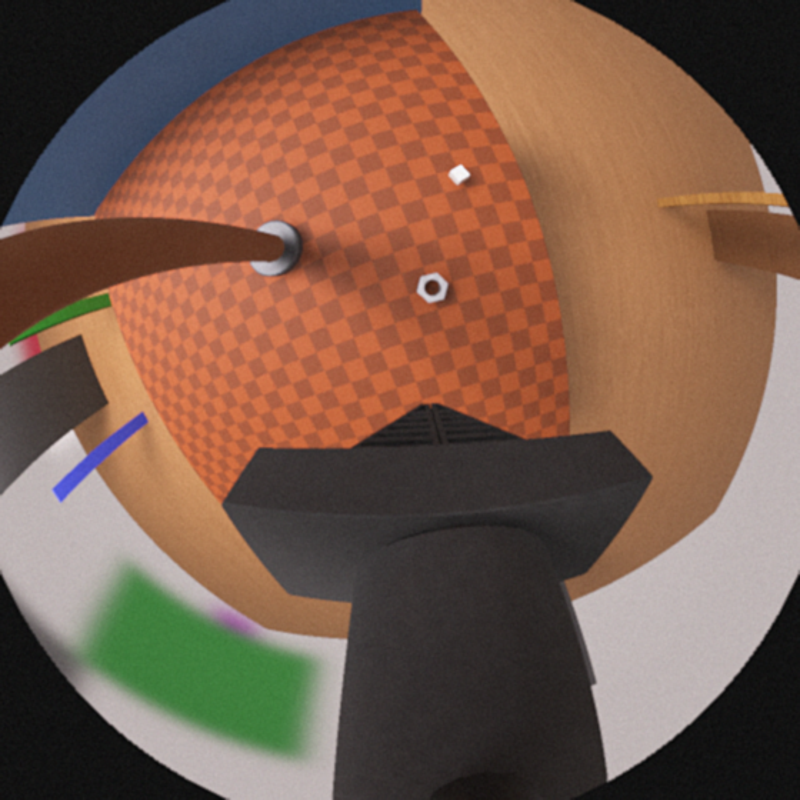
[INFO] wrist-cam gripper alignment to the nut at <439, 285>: 3.8 cm right, then 5.3 cm up.
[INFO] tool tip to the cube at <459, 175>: 35.8 cm.
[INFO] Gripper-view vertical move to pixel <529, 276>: Up.
